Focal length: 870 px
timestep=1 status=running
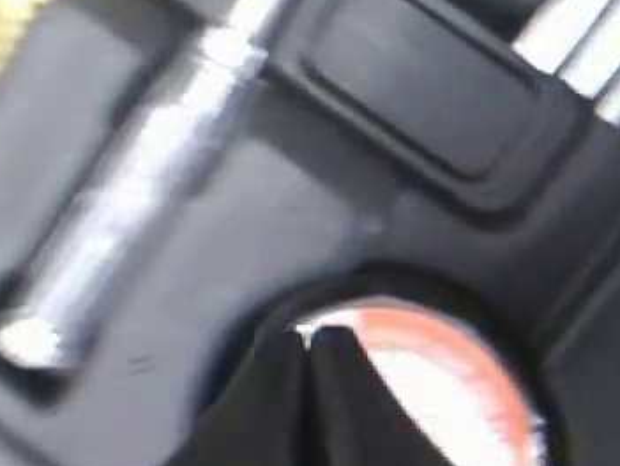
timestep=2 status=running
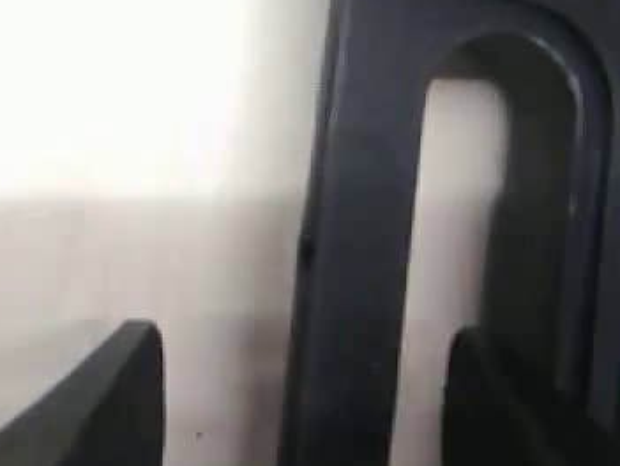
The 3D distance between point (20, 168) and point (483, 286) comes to 7.8 cm.
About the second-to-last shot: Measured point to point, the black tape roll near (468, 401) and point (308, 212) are 4.0 cm apart.
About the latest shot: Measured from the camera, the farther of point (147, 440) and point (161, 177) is point (161, 177).
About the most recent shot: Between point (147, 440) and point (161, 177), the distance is 4.5 cm.
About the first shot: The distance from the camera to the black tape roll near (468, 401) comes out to 14.4 cm.
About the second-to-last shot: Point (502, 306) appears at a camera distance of 15.1 cm.
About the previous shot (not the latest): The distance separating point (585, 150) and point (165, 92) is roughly 7.2 cm.
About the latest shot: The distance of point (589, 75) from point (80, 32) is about 7.5 cm.
